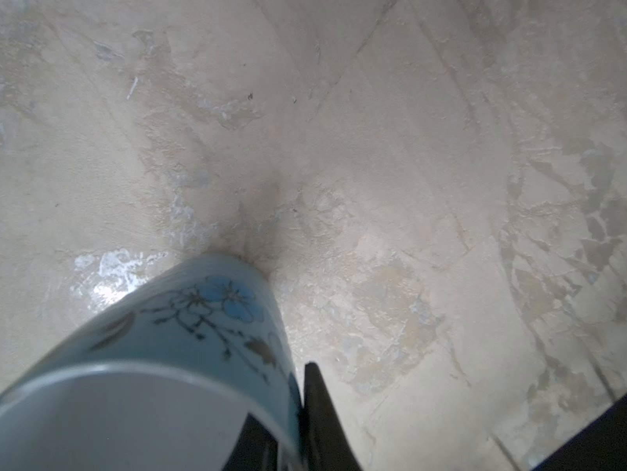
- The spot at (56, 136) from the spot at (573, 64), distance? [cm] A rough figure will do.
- 31 cm
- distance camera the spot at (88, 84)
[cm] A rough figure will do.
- 13 cm
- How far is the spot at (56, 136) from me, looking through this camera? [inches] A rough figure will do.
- 5 in
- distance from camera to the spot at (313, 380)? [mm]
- 82 mm
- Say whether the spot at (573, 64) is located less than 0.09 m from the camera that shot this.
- no
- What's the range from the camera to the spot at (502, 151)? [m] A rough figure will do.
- 0.18 m
